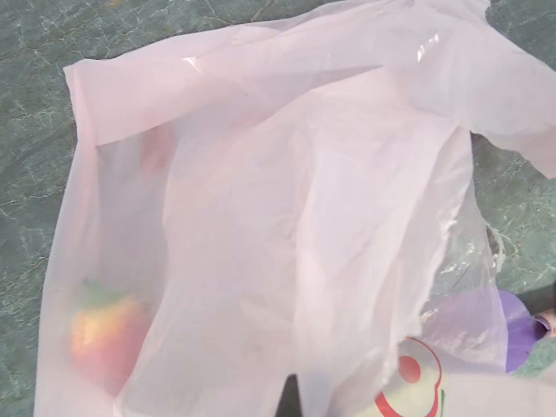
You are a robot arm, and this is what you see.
In camera coordinates, the surface at 87,76 has a depth of twenty-nine centimetres.
A straight line from the surface at 38,265 to the surface at 52,220 would be four centimetres long.
The estimated depth of the surface at 38,265 from the camera is twenty-eight centimetres.
By my estimate, the surface at 327,10 is twenty-nine centimetres from the camera.
The surface at 524,48 appears at a camera distance of twenty-nine centimetres.
The vector from the surface at 327,10 to the surface at 524,48 has a length of eighteen centimetres.
